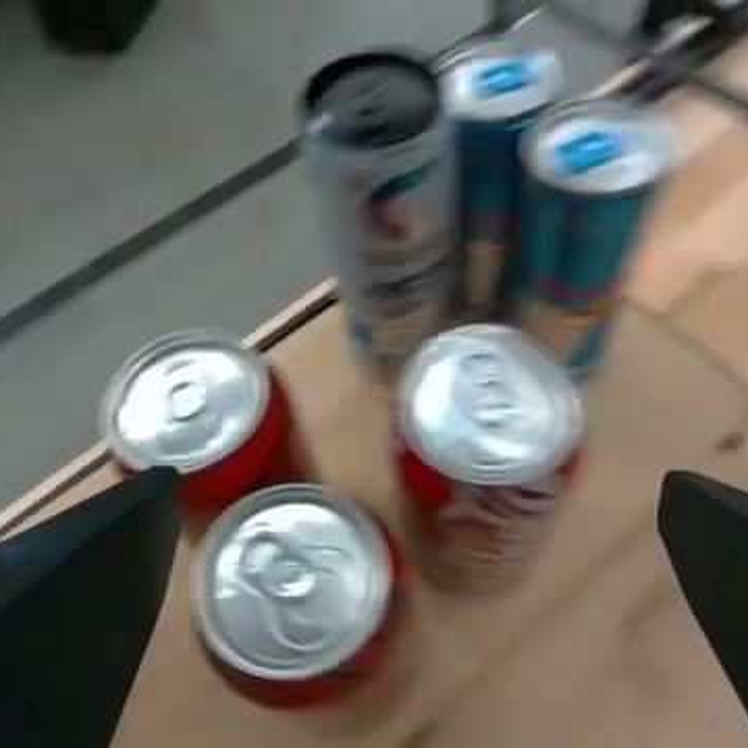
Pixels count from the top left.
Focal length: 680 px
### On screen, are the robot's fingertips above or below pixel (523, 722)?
above

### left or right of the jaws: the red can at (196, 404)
left

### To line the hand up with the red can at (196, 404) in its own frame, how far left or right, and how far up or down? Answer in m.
0.064 metres left; 0.026 metres down

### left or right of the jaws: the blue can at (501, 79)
right

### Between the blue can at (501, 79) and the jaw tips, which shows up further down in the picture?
the jaw tips

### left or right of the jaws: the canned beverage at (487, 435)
right

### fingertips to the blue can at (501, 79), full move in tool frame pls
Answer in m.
0.045 metres right; 0.077 metres up; 0.196 metres forward

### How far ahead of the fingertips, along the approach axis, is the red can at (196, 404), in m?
about 0.105 metres

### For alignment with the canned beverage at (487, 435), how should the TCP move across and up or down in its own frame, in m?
0.027 metres right; 0.028 metres down

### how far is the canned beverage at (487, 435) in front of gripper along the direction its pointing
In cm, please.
about 8.5 centimetres

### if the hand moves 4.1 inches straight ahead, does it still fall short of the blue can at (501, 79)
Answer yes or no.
yes

